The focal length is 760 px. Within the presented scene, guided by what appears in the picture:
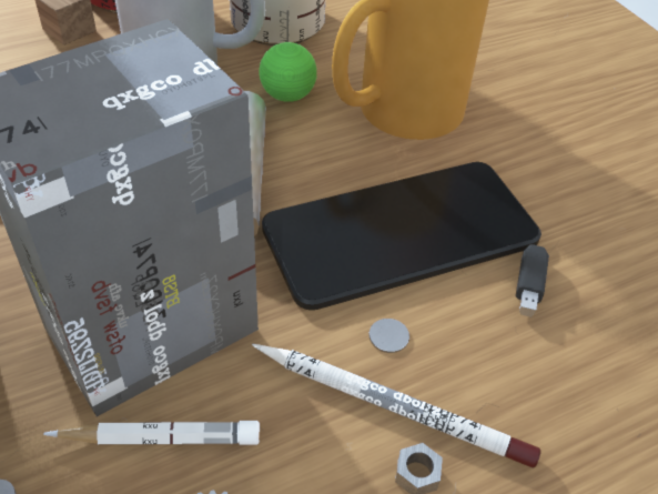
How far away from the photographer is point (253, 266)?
362mm

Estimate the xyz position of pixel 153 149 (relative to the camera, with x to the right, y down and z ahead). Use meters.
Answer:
(-0.064, -0.036, 0.278)

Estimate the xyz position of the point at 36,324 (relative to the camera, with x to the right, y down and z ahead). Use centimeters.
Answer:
(-15.3, 4.1, 39.7)

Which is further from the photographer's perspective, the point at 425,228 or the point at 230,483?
the point at 425,228

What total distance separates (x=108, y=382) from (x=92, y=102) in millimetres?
135

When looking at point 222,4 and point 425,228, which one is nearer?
point 425,228

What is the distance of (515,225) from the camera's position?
0.450 metres

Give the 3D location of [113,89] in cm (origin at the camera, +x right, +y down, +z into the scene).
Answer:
(-8.1, -5.9, 28.7)

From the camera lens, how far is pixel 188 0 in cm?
49.5

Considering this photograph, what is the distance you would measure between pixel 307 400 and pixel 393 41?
0.226 m

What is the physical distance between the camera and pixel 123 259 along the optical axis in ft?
1.001

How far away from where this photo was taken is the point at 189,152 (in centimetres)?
29.0

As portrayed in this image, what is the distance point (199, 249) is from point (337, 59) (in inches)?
7.11

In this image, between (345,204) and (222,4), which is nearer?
(345,204)

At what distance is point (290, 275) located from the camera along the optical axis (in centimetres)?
41.7

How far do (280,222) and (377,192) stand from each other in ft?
0.212

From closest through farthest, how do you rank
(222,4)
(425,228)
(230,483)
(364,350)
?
(230,483), (364,350), (425,228), (222,4)

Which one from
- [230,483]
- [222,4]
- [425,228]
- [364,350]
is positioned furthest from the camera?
[222,4]

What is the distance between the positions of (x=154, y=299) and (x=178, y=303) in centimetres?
1.5

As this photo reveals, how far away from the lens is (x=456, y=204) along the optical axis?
1.509 ft

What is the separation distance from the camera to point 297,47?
512 millimetres

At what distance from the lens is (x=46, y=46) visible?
568mm

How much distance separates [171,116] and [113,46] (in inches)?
2.06
